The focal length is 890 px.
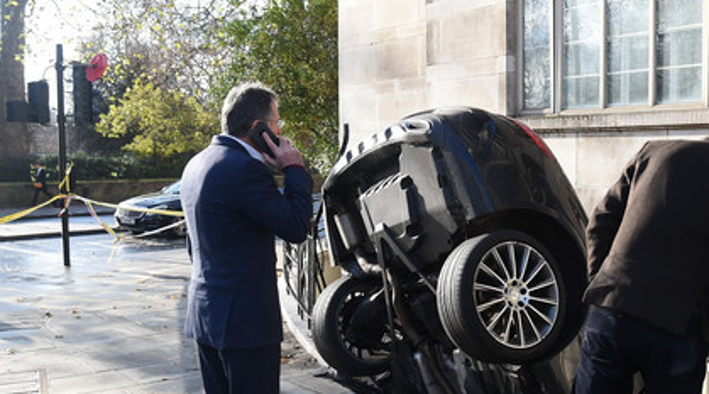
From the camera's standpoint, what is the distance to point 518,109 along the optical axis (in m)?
8.95

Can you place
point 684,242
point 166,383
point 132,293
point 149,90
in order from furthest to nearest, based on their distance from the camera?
point 149,90 > point 132,293 > point 166,383 > point 684,242

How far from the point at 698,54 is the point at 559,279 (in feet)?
10.8

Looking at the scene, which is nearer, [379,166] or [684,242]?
[684,242]

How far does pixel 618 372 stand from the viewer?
3286 mm

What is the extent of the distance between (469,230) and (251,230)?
1699mm

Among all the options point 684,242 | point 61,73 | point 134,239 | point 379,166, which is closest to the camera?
point 684,242

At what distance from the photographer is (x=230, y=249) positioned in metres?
3.75

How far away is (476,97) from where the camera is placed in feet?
30.6

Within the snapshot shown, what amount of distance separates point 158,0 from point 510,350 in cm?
1804

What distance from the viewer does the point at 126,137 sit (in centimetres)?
3970

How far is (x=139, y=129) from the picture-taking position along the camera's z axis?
3780 centimetres

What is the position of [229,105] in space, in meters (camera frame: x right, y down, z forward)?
(-0.54, -0.40, 3.96)

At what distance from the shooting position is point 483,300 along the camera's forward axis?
15.8 ft

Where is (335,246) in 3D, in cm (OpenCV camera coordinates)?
(-12, 34, 612)

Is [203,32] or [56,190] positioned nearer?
[203,32]

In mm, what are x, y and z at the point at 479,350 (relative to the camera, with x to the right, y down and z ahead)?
(686, 845, 4801)

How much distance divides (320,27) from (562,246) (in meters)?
11.2

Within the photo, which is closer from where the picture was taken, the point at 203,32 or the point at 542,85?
the point at 542,85

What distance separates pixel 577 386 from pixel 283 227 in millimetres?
1345

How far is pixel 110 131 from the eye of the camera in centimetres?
3660

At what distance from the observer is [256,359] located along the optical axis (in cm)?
375

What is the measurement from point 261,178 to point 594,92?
5351 millimetres
